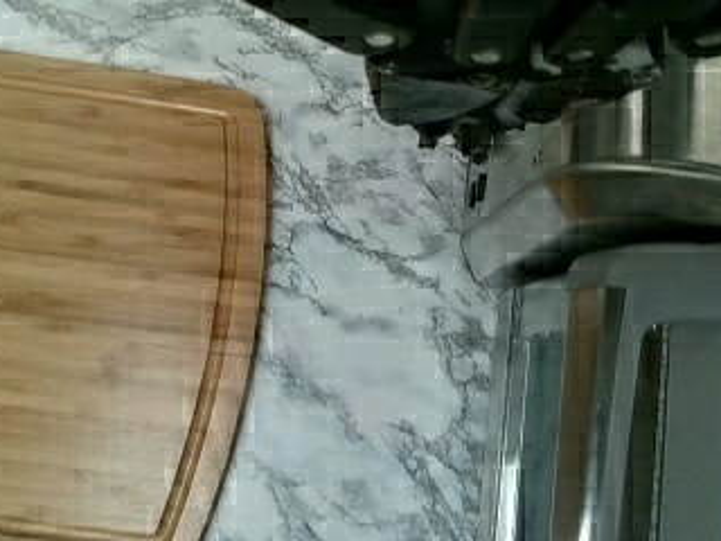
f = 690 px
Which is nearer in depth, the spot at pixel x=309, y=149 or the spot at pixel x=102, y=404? the spot at pixel x=102, y=404
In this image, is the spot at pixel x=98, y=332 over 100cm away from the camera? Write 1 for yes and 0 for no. 0
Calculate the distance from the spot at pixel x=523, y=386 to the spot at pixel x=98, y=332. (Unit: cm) 25cm
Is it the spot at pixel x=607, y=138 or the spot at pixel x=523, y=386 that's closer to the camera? the spot at pixel x=607, y=138
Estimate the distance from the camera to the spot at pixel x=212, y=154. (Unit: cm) 43cm
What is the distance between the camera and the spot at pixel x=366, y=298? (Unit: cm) 44cm
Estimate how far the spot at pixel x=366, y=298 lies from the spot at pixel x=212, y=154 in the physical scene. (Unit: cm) 13cm
